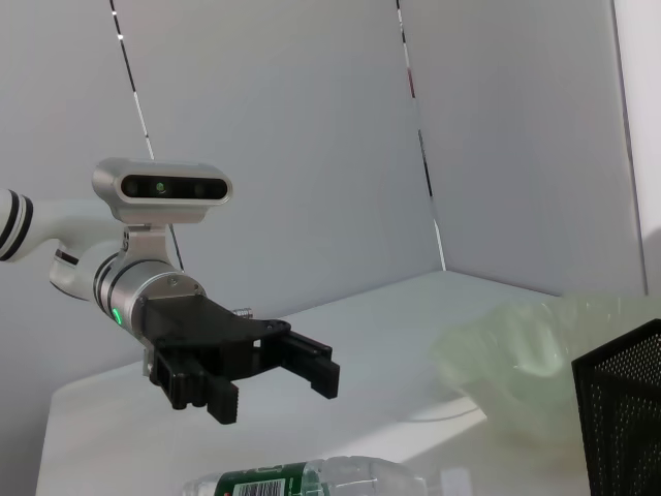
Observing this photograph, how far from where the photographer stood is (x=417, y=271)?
3.282ft

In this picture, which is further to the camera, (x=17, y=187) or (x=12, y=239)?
(x=17, y=187)

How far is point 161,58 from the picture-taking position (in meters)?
0.81

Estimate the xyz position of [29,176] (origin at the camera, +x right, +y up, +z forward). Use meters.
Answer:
(-0.375, 0.089, 0.769)

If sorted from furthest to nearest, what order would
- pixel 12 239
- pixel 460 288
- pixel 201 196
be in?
pixel 460 288 > pixel 12 239 > pixel 201 196

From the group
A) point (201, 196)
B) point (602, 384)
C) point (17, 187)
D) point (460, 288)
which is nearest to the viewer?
point (602, 384)

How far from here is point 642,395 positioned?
0.29 metres

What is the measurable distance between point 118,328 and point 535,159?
0.57 m

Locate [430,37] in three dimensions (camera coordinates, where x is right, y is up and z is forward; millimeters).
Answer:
(129, 296, 878)

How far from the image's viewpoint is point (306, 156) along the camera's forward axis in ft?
2.96

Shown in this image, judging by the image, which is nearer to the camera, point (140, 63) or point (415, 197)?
point (140, 63)

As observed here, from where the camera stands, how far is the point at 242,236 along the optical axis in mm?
888

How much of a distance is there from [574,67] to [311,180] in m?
0.40

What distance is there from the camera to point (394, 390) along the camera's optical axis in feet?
1.97

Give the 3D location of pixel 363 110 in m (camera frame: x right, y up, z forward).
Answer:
(0.038, 0.206, 0.925)

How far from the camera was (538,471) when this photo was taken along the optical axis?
1.398 ft

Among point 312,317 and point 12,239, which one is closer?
point 12,239

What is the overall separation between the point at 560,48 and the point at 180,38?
0.47 meters

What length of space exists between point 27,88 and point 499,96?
57.0 cm

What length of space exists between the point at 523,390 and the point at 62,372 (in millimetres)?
578

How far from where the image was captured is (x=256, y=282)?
0.91 meters

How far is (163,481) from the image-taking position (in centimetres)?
51.6

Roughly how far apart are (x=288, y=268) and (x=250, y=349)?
1.846 ft
